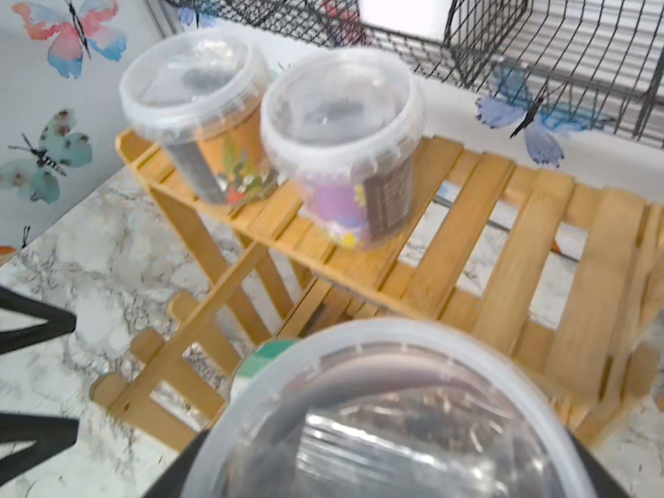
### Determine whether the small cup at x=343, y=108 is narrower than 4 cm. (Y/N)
N

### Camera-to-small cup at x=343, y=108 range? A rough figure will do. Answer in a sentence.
From the lens, the small cup at x=343, y=108 is about 19 cm away.

